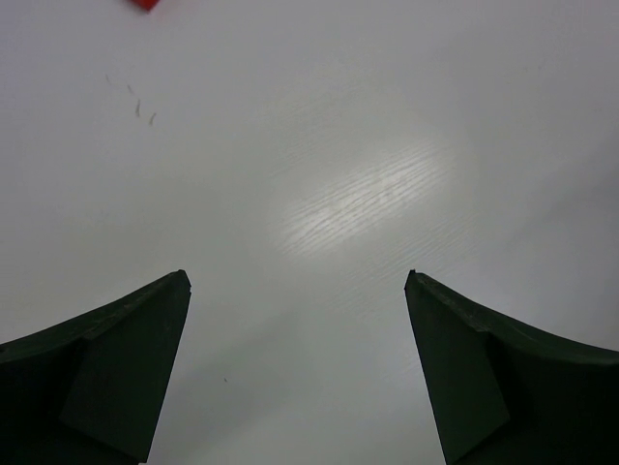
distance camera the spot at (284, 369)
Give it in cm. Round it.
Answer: ~36 cm.
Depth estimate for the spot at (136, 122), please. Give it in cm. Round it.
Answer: ~36 cm.
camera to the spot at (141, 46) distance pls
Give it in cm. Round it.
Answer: ~37 cm.
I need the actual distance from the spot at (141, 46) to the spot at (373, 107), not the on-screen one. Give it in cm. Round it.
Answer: ~24 cm.
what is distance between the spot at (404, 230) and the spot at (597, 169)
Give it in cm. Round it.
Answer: ~25 cm.
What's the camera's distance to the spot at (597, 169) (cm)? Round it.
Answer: ~43 cm.
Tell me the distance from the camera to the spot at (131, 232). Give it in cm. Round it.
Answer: ~35 cm.
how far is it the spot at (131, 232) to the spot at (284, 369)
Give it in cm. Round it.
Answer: ~19 cm.
